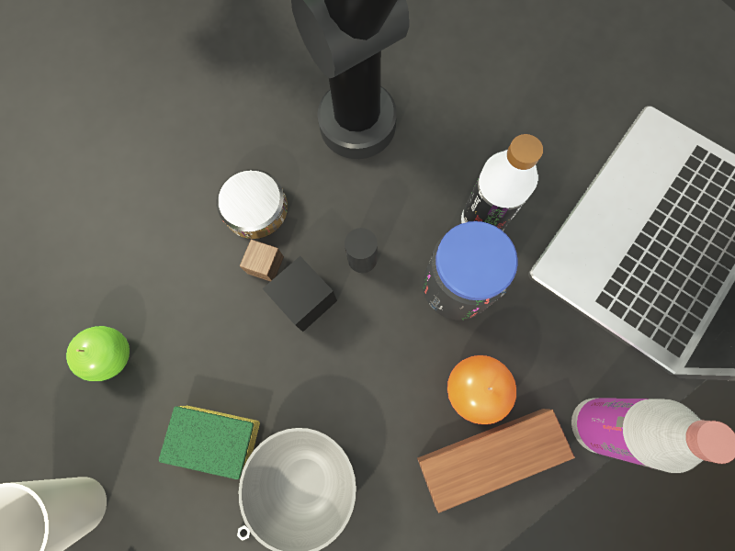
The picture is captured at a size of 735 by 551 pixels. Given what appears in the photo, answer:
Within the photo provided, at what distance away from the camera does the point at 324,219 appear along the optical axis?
0.59 metres

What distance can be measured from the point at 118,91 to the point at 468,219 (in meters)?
0.53

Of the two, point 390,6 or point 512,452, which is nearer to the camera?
point 390,6

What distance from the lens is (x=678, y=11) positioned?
2.185 ft

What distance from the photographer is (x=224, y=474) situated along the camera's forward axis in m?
0.48

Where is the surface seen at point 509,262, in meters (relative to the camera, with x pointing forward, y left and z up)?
(0.448, -0.140, 0.013)

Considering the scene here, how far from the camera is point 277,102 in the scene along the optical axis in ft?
2.10

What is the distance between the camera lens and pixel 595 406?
0.48 metres

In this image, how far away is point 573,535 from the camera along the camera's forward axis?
131.2 centimetres

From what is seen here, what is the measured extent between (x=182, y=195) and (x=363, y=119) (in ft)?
0.86

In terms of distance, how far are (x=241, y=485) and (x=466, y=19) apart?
0.69 m

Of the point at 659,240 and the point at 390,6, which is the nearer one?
the point at 390,6

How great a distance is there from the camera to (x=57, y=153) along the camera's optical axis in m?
0.63

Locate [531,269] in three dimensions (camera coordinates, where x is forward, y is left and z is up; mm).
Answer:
(561, -203, 7)

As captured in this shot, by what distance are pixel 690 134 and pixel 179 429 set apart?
736mm

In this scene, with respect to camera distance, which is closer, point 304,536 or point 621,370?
point 304,536

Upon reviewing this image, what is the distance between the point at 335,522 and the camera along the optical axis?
0.47 meters
